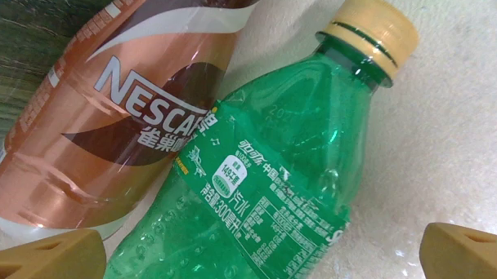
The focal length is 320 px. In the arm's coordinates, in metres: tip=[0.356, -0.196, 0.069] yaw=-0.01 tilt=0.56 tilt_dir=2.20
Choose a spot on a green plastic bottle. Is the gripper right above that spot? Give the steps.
Green plastic bottle: at (249, 207)
Where the gripper would land: (265, 233)
Offset right in the image ~ -0.006 m
Offset up in the image ~ 0.006 m
Image right, in the arm's axes = (cos(yaw), sin(yaw)) = (cos(-0.01), sin(-0.01)) = (1.000, -0.010)
Image up, in the arm's axes = (-sin(yaw), cos(yaw)) = (0.010, 1.000)
Move = offset right * image right + offset up * image up = -0.006 * (1.000, -0.010) + 0.006 * (0.010, 1.000) = (-0.006, 0.006) m
Target = tip + move = (0.356, -0.196) + (-0.006, 0.006) = (0.350, -0.190) m
Length of the move = sqrt((-0.006)**2 + 0.006**2) = 0.008 m
Lined up (within 0.02 m)? 0.008 < 0.02, so yes
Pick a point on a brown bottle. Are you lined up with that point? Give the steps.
Brown bottle: at (127, 92)
Where the gripper would land: (265, 233)
Offset right in the image ~ -0.044 m
Offset up in the image ~ 0.044 m
Image right, in the arm's axes = (cos(yaw), sin(yaw)) = (cos(-0.01), sin(-0.01)) = (1.000, -0.010)
Image up, in the arm's axes = (-sin(yaw), cos(yaw)) = (0.010, 1.000)
Move = offset right * image right + offset up * image up = -0.044 * (1.000, -0.010) + 0.044 * (0.010, 1.000) = (-0.044, 0.044) m
Target = tip + move = (0.356, -0.196) + (-0.044, 0.044) = (0.312, -0.152) m
Length of the move = sqrt((-0.044)**2 + 0.044**2) = 0.062 m
Lined up (within 0.02 m)? 0.062 >= 0.02, so no
